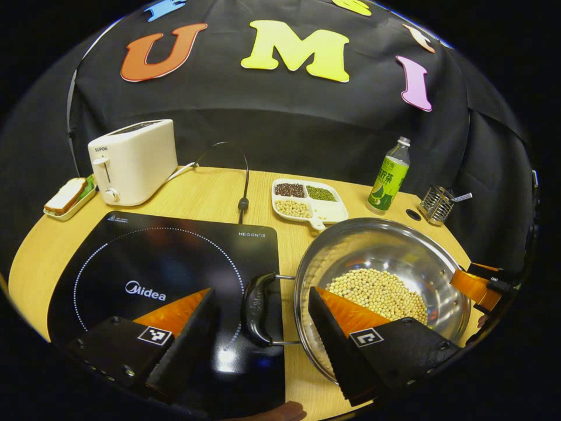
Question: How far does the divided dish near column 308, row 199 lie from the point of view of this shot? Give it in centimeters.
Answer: Depth: 36.0 cm.

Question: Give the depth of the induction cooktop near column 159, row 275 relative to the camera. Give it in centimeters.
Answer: Estimated at 14.4 cm.

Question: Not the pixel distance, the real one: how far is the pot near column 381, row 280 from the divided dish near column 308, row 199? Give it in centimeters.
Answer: That's roughly 21.7 cm.

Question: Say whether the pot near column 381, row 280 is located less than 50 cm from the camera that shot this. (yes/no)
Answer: Yes

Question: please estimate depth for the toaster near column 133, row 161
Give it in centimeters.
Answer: Looks like 23.7 cm.

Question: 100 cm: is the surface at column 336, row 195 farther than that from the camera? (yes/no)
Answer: No

